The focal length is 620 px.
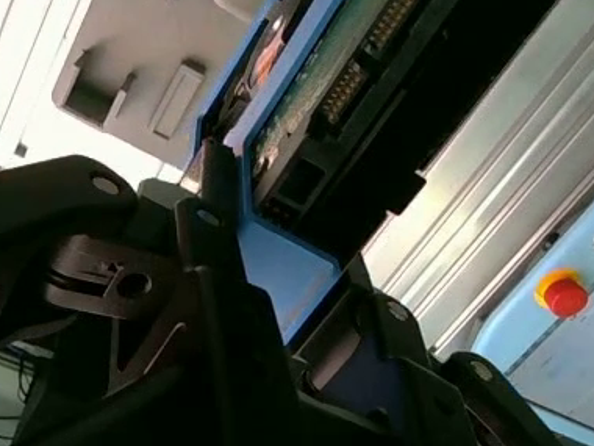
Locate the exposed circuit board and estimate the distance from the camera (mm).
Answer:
[352, 55], 127 mm

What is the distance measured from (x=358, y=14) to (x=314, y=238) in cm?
4.8

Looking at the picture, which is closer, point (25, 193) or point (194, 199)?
point (25, 193)

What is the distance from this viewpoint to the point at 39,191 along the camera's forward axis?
0.099 metres

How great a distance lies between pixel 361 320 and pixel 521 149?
40.5cm

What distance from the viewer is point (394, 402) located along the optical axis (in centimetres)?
10.3

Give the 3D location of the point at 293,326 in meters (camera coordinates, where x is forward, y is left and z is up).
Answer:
(0.144, 0.001, -0.024)

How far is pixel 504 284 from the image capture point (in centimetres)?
55.2

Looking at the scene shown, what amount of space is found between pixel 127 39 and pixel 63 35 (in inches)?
1.83

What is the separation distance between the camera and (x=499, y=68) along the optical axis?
12.6cm

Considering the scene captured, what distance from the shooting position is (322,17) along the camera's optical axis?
14.8cm

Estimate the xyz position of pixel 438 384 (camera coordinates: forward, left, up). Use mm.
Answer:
(106, -24, -27)

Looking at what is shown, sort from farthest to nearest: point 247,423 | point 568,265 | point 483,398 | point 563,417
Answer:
point 563,417 > point 568,265 > point 483,398 > point 247,423

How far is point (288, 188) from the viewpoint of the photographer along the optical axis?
0.136 meters

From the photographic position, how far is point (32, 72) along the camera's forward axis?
1.399 feet

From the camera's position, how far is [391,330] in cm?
12.5

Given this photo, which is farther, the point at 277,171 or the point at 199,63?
the point at 199,63

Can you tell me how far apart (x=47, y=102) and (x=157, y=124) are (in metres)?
0.084
